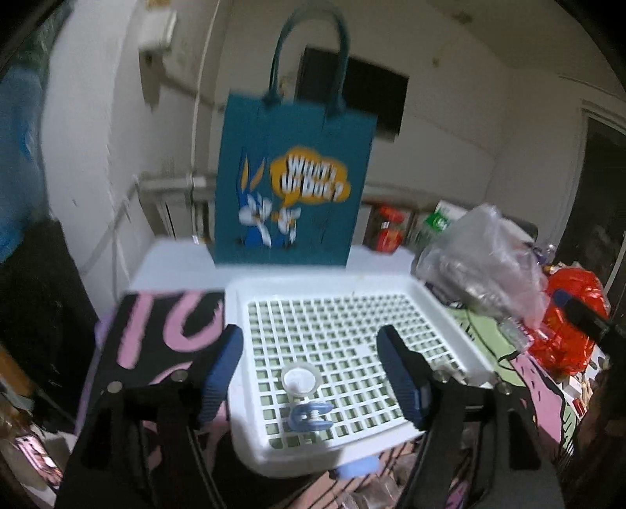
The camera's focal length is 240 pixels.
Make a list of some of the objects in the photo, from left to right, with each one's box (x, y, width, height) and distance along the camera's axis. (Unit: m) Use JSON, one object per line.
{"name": "teal tote bag", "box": [213, 5, 163, 260], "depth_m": 0.389}
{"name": "white plastic basket tray", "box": [225, 273, 267, 204], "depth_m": 0.318}
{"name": "white round cap", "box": [281, 362, 40, 35], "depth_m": 0.233}
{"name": "light blue plastic object", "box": [288, 401, 46, 32], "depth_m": 0.177}
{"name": "black television", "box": [295, 46, 113, 89], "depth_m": 1.246}
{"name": "clear plastic bag", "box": [415, 204, 134, 125], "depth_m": 0.397}

